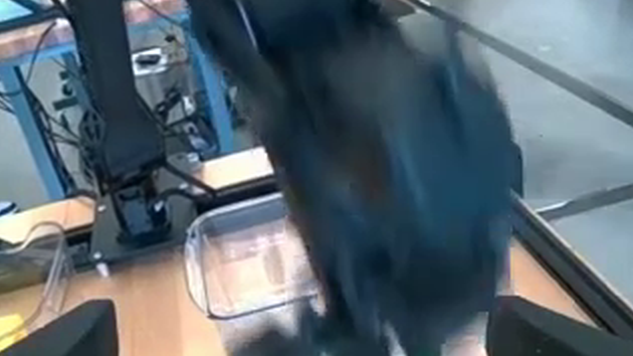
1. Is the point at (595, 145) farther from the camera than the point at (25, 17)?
Yes
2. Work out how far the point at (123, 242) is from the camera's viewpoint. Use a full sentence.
The point at (123, 242) lies at roughly 0.71 metres from the camera.
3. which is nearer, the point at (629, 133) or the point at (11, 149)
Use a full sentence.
Between the point at (11, 149) and the point at (629, 133), the nearer to the camera turns out to be the point at (629, 133).
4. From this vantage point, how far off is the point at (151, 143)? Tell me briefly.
The camera depth at the point at (151, 143) is 0.68 metres.
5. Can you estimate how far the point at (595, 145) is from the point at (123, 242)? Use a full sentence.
The distance of the point at (123, 242) from the point at (595, 145) is about 1.90 metres.
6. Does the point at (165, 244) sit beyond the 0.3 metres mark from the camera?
Yes
